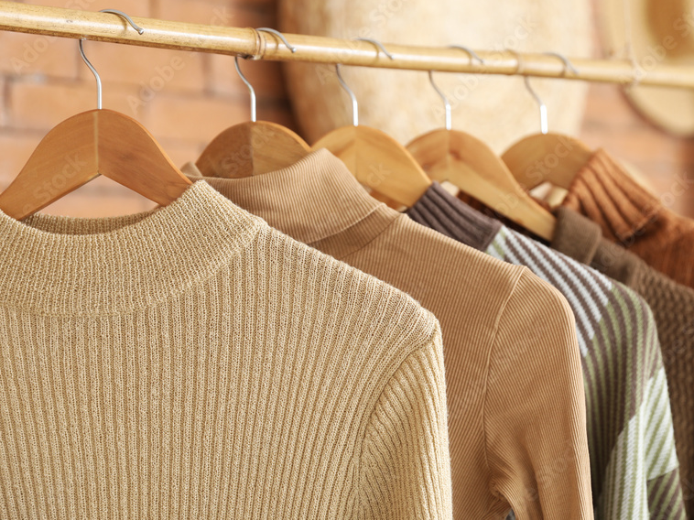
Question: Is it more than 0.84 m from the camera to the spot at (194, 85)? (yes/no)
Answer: yes

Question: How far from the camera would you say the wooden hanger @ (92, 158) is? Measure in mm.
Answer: ~937 mm

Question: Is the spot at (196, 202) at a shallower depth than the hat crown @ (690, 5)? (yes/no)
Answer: yes

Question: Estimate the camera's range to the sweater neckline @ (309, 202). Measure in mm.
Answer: ~991 mm

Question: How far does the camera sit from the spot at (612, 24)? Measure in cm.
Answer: ~210.6 cm

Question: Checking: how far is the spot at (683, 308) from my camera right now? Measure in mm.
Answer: ~1104 mm

